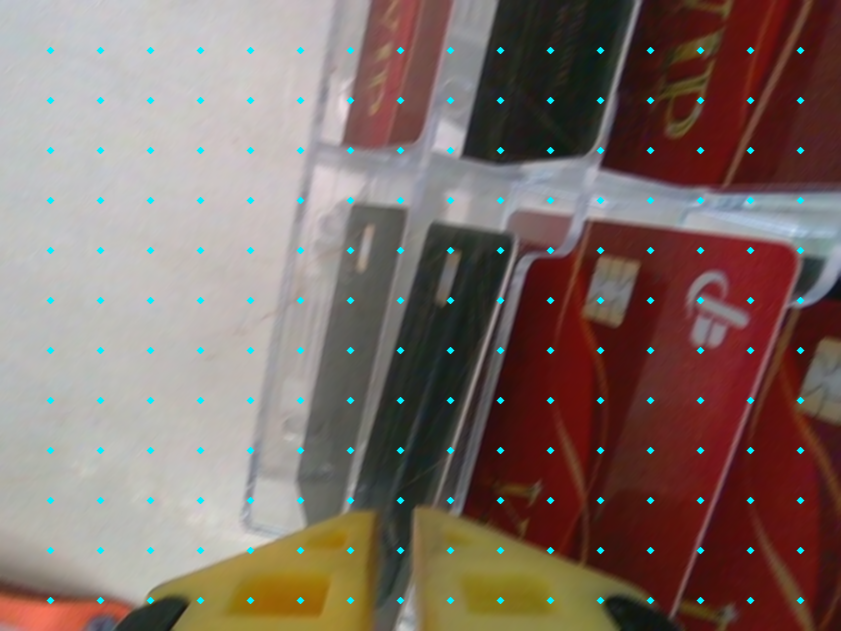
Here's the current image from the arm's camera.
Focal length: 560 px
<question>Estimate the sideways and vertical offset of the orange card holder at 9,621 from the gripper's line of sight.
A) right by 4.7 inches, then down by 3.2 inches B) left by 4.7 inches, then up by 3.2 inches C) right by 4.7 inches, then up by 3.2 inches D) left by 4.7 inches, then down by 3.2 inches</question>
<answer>D) left by 4.7 inches, then down by 3.2 inches</answer>
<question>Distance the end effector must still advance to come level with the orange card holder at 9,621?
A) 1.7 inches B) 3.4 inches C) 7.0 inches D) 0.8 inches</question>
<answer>A) 1.7 inches</answer>
